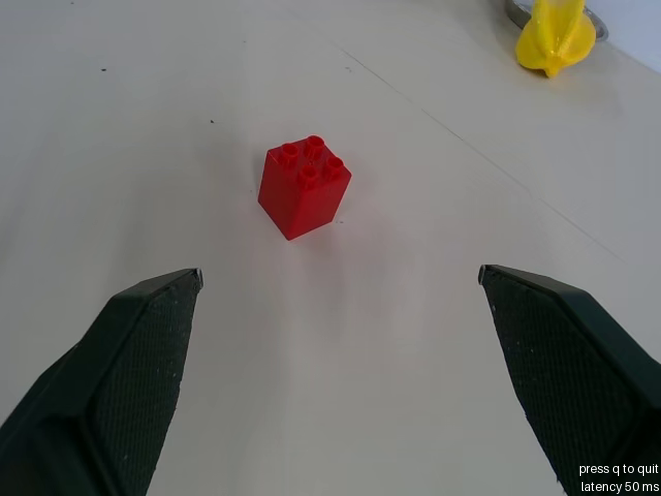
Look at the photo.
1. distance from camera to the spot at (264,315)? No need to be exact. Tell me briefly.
It's 0.20 meters away.
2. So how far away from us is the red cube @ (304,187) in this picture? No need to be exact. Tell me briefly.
Its depth is about 0.20 meters.
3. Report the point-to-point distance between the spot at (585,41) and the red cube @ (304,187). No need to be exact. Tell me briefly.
About 0.39 meters apart.
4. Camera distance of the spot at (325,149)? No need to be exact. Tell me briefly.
It's 0.21 meters away.
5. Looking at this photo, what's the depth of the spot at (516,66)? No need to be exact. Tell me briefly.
Estimated at 0.45 meters.
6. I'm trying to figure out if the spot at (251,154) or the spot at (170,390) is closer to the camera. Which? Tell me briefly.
Should be the spot at (170,390).
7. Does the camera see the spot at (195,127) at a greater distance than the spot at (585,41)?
No
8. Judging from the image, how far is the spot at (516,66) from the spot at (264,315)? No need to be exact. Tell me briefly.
Looks like 0.42 meters.
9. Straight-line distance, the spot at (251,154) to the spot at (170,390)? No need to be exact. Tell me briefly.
About 0.20 meters.
